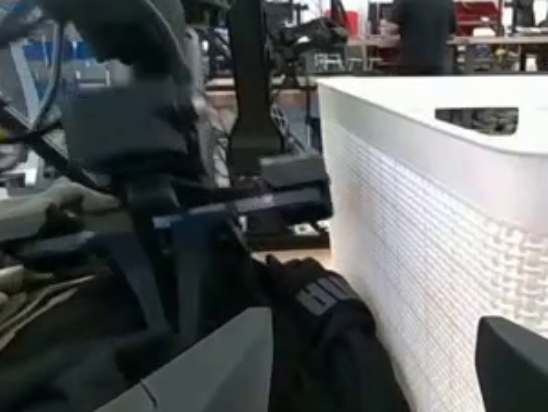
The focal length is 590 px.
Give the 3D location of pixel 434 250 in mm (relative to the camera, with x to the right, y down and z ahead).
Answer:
(66, 19, 238)

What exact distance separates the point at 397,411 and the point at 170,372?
0.754 feet

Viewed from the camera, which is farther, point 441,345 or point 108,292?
point 108,292

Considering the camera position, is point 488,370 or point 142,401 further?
point 488,370

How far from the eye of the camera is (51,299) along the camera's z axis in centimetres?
32.3

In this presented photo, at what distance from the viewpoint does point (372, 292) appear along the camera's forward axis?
1.147 ft

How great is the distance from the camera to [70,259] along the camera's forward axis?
321 millimetres

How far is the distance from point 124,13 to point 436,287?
0.17m

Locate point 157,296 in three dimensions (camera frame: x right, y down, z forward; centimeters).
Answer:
(-5.6, 4.5, 29.0)

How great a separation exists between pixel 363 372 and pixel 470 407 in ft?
0.29

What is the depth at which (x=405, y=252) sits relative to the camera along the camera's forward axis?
0.28 meters

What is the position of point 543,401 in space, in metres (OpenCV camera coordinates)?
(0.037, 0.027, 0.076)

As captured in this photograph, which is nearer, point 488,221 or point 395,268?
point 488,221

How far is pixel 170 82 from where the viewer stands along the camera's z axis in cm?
28.8

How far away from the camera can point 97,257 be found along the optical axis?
12.31 inches

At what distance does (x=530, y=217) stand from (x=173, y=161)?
0.17m

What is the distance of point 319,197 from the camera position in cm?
34.0

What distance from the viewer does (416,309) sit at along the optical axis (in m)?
0.27

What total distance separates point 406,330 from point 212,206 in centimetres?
11.8

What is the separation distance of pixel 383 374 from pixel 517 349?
0.733ft

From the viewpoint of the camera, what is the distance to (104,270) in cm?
32.6

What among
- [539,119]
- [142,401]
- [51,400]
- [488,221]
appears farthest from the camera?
[539,119]

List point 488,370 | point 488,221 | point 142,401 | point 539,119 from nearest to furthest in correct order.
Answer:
point 142,401 → point 488,370 → point 488,221 → point 539,119
